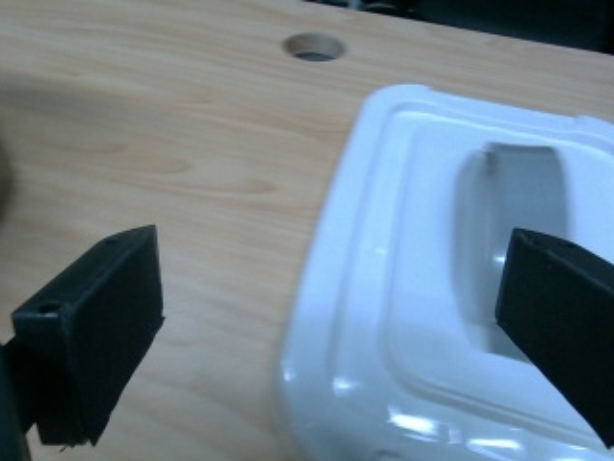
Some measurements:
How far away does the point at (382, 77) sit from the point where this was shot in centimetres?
Approx. 30.4 centimetres
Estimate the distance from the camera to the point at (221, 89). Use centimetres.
Approx. 28.0 centimetres
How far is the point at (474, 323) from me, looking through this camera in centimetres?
Approx. 16.9 centimetres
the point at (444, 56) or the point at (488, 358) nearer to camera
The point at (488, 358)
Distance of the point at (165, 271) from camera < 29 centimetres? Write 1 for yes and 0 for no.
1
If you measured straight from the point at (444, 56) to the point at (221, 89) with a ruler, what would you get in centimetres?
Approx. 17.9 centimetres
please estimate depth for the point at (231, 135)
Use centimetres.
Approx. 24.7 centimetres
